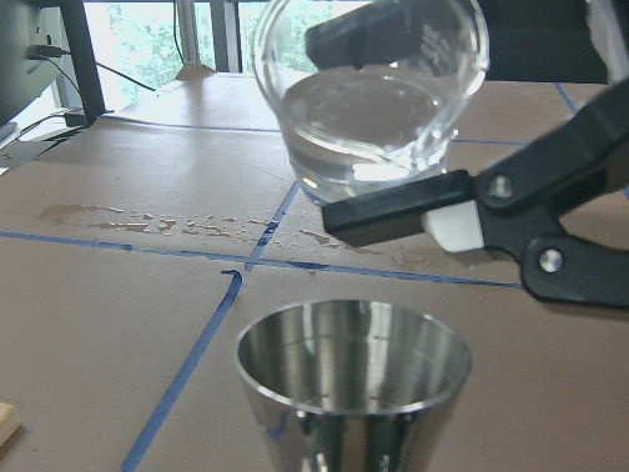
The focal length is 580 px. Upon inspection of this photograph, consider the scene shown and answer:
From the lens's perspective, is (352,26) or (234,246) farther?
(234,246)

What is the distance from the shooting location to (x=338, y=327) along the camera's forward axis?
0.22 meters

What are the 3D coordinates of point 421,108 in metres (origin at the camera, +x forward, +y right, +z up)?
(0.137, 0.025, 0.030)

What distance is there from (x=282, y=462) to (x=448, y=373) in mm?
64

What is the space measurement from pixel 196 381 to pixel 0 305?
0.22 metres

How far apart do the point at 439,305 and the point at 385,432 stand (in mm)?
349

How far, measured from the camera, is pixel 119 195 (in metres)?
0.72

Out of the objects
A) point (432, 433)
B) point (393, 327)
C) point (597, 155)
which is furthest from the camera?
point (393, 327)

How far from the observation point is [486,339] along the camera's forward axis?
1.513ft

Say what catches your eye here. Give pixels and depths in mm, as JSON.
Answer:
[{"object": "cup", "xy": [367, 99], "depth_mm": 140}]

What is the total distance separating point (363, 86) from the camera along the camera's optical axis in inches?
5.53

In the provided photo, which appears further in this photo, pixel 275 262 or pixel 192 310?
pixel 275 262

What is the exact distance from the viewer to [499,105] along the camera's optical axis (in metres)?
1.05

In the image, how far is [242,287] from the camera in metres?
0.53

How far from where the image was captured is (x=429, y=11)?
13.6 centimetres

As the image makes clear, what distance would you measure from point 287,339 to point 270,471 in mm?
170

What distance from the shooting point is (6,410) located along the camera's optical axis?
37.2 cm

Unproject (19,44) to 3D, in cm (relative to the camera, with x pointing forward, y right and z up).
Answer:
(92.4, -47.6, 30.9)
